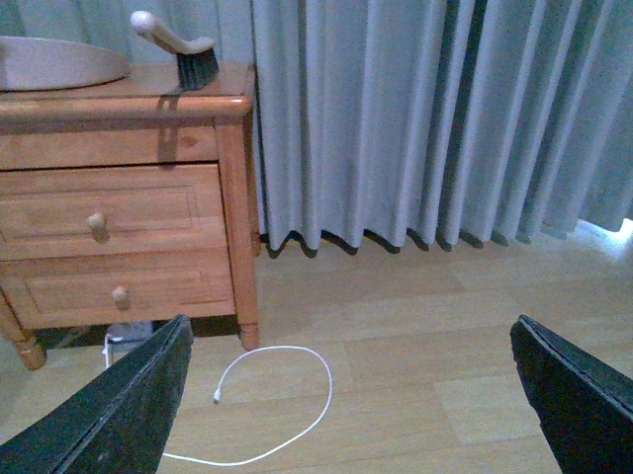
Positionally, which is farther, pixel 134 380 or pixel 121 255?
pixel 121 255

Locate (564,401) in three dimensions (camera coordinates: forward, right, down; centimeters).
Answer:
(8.2, 5.2, 3.4)

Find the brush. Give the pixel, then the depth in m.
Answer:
[183,50], 0.536 m

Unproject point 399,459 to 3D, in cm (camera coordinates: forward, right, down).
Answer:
(63.0, 13.3, 35.2)

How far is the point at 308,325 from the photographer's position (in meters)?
0.905

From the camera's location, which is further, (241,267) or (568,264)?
(568,264)

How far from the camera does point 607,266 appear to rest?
1.085 metres

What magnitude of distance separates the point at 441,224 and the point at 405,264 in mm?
147

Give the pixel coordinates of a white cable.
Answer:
(330, 384)

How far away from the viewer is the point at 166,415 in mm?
88

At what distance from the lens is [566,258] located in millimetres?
1114

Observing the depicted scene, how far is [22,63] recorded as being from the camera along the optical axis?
0.533m

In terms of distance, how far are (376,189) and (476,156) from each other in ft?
0.835

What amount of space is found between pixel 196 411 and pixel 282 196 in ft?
1.618

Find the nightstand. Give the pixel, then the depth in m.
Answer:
(124, 197), 0.592 m

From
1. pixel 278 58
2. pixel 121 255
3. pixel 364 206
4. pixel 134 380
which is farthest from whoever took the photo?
pixel 364 206

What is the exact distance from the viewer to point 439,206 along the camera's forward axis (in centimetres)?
104.1

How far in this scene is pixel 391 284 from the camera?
1.029 meters

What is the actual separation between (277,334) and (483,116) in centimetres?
69.4

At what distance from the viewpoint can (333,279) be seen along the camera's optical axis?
41.28 inches
